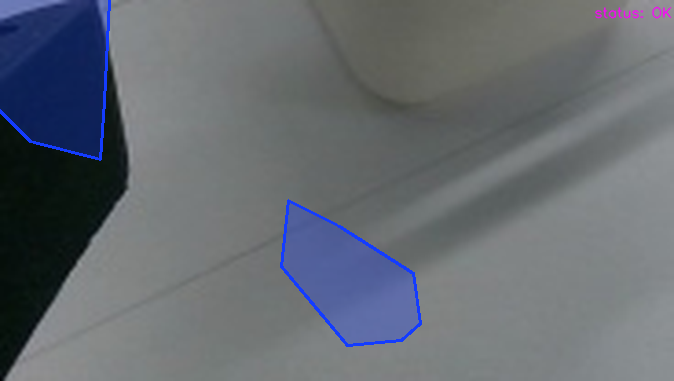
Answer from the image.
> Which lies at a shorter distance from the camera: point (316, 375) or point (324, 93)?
point (316, 375)
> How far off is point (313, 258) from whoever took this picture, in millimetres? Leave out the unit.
206
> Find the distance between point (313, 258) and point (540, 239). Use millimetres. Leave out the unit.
58
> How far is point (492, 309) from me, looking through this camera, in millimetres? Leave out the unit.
196
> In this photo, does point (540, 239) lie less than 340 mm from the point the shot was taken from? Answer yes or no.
Yes.
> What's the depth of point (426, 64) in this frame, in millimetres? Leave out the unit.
198
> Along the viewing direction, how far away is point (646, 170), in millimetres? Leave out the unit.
208
